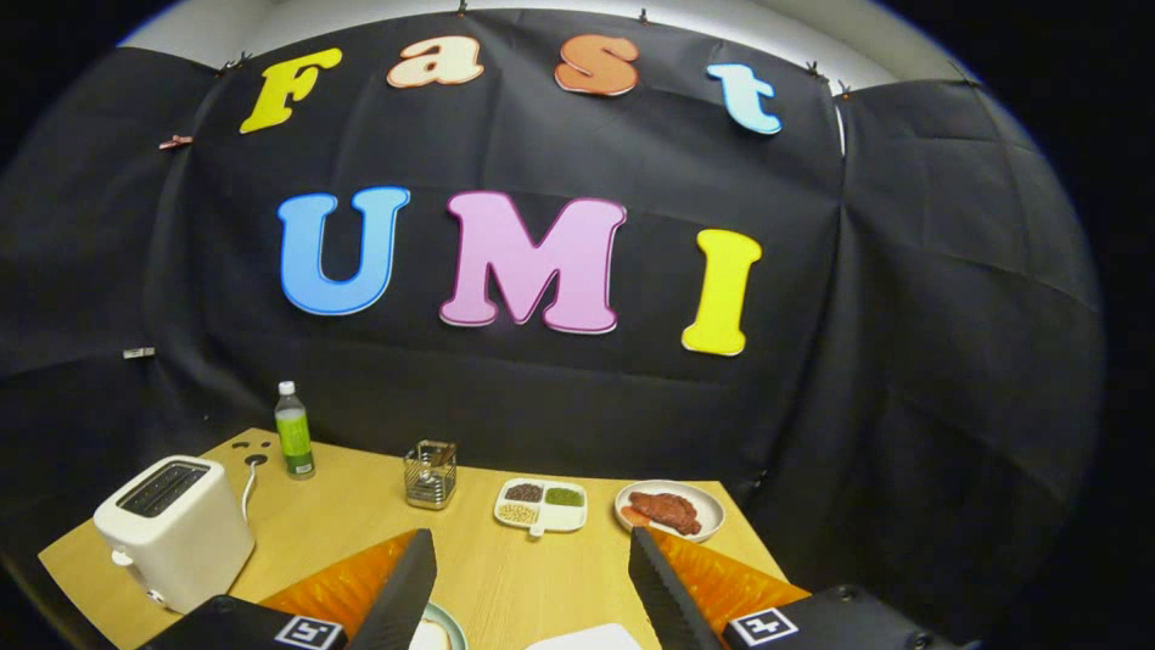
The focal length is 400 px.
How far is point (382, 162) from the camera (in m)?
0.714
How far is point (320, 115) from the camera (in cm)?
67.9
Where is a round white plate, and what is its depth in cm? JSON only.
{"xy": [656, 486], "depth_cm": 72.4}
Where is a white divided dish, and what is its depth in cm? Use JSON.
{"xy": [559, 516], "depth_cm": 63.0}
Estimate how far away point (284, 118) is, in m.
0.677
